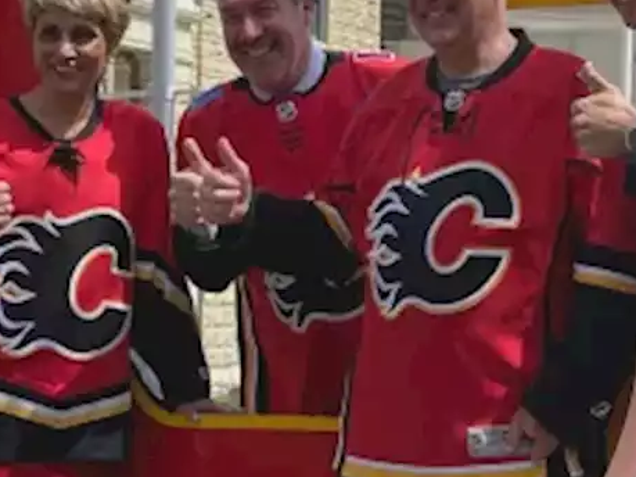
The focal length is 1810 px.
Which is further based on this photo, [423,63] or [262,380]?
[262,380]

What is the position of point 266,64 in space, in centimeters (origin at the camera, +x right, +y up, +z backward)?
(-12, 41, -427)

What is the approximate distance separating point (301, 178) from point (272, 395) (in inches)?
21.8

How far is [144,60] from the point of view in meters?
26.1

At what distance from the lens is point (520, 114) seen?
11.5ft

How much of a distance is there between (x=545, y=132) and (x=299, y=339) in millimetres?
1093

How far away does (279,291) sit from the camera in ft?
14.1

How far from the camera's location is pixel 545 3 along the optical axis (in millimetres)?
4055

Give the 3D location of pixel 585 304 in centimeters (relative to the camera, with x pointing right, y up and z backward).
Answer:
(50, -12, -337)

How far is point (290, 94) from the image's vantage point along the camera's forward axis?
14.2ft

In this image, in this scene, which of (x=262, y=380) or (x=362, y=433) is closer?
(x=362, y=433)

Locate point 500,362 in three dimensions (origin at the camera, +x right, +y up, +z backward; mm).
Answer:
(349, -237, -3452)

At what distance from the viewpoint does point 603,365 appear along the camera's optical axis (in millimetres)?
3369

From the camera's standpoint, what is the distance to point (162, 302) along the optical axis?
4291mm

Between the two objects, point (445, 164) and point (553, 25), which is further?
point (553, 25)

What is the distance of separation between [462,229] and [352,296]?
2.60 ft

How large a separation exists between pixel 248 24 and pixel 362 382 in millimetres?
1001

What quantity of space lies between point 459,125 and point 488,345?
0.44m

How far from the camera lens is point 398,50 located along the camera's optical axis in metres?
39.1

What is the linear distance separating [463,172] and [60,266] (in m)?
1.06

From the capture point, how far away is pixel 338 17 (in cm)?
3440
